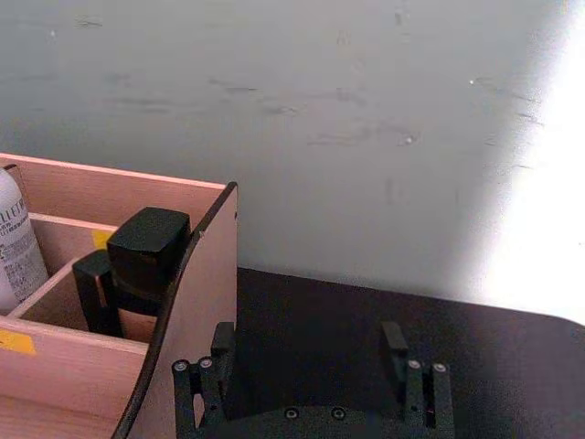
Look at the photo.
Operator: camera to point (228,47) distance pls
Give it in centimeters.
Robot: 29.0
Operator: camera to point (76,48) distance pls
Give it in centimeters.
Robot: 30.8
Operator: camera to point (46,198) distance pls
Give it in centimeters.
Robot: 26.9
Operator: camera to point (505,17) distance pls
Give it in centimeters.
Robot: 25.5
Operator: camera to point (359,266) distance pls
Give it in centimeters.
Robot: 37.9
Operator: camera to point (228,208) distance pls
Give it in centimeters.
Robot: 23.3
